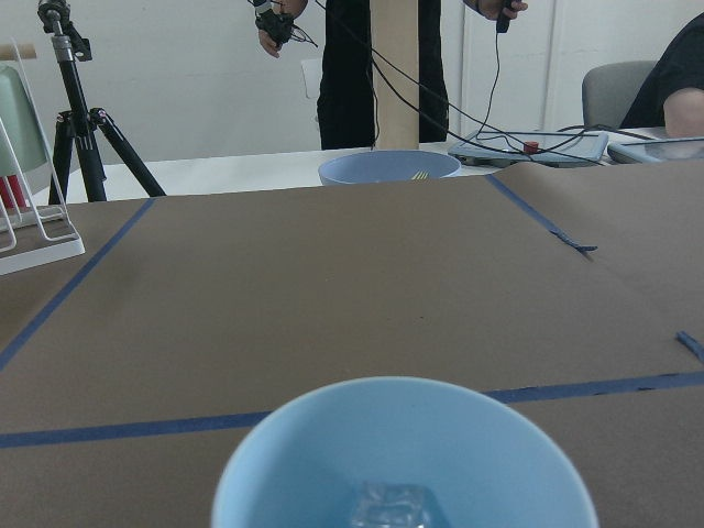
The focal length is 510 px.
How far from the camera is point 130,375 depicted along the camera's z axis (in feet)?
0.953

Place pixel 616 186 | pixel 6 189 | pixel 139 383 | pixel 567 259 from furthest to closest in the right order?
pixel 616 186 → pixel 6 189 → pixel 567 259 → pixel 139 383

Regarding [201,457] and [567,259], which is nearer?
[201,457]

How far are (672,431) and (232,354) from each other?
22.9 centimetres

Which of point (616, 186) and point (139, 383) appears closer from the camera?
point (139, 383)

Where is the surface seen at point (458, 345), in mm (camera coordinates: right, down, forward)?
(62, 46, 300)

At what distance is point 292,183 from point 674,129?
0.881 metres

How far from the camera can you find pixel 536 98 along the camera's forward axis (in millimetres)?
2479

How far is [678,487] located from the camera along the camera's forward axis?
0.666 feet

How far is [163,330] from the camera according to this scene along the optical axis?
33.3cm

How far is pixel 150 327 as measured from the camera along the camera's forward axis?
0.338 m

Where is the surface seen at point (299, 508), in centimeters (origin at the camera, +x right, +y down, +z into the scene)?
(-1.9, 8.8, 18.7)

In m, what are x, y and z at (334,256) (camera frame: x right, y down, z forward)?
(-0.015, -0.008, 0.426)

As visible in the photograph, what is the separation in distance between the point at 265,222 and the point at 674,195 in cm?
41.6

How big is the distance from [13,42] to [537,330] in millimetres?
465

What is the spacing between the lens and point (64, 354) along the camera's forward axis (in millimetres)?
314

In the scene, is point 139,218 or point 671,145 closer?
point 139,218

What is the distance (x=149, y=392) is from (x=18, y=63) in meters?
0.340

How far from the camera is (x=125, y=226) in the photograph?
1.713 ft

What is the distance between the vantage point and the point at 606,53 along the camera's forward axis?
2.421m

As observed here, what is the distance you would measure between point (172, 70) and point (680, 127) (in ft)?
6.509

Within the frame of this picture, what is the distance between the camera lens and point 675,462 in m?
0.215

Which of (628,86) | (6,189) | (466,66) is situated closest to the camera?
(6,189)
